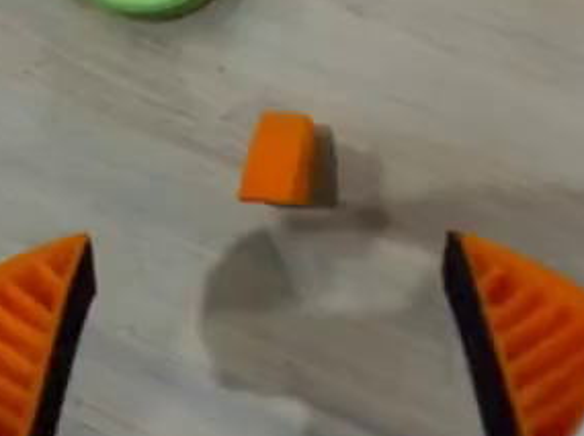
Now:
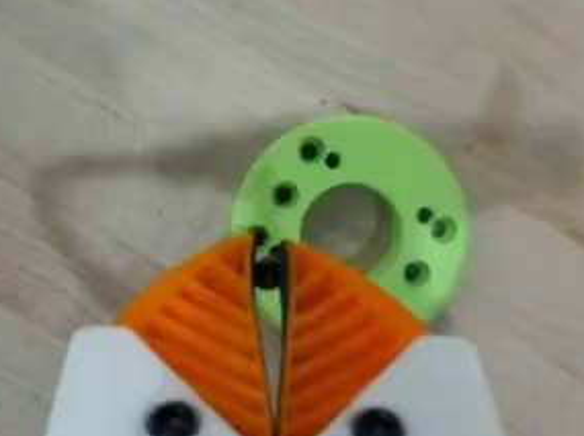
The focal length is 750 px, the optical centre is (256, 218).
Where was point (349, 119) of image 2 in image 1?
out of view
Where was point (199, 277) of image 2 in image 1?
moved
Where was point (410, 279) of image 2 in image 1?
out of view
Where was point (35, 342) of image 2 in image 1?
out of view
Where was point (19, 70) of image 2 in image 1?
out of view
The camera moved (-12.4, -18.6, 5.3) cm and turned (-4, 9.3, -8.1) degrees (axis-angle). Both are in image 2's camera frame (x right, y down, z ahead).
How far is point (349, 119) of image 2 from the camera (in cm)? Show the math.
Match in image 1: out of view, so can't triangulate
Depth ~ 27.7 cm
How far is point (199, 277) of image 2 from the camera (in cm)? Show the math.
Match in image 1: it moved, so can't triangulate
Depth ~ 17.7 cm
